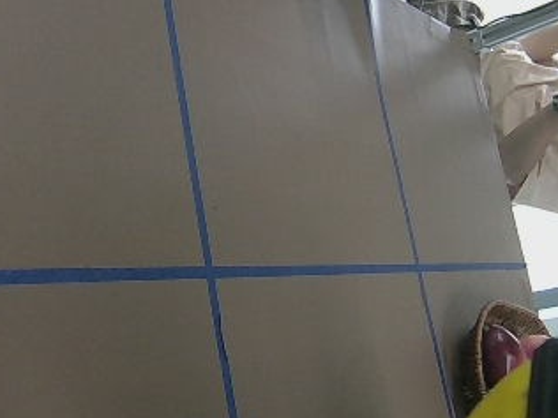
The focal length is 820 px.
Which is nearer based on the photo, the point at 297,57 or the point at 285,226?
the point at 285,226

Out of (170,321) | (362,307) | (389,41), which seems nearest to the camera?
(170,321)

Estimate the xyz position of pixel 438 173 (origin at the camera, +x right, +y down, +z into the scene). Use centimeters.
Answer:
(22.0, -4.9, 113.1)

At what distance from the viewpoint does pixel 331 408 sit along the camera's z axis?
78.1cm

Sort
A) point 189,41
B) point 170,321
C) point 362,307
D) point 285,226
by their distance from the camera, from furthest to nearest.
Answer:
point 362,307 → point 285,226 → point 189,41 → point 170,321

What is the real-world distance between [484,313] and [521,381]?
917 mm

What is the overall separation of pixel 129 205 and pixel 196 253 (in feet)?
0.260

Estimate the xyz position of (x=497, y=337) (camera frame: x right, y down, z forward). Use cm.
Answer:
(27.0, 16.0, 102.8)

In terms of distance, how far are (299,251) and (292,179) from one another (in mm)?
76

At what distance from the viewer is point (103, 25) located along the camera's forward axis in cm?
65.6

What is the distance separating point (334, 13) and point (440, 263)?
0.346 m

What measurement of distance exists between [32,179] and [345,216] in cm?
41.4

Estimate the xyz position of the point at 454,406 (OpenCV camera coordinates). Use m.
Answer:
(0.210, 0.236, 0.991)

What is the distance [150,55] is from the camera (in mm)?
694

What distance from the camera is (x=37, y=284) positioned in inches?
21.27

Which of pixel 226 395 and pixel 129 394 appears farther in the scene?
pixel 226 395

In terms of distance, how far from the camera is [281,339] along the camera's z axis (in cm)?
74.6

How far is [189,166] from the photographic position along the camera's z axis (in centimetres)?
69.9

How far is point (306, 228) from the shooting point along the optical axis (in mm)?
826

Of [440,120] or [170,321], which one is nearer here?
[170,321]

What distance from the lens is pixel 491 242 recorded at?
1225 millimetres

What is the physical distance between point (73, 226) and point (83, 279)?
38mm

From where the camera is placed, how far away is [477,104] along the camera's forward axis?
4.390ft
